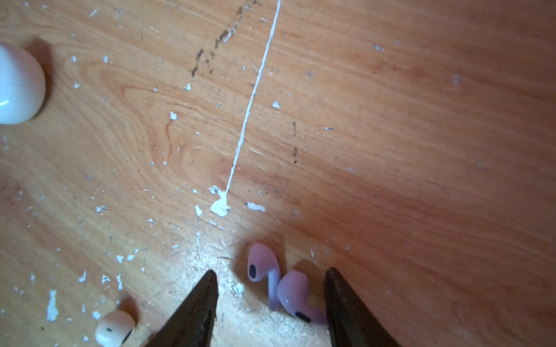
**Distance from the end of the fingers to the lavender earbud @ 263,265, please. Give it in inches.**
0.3 in

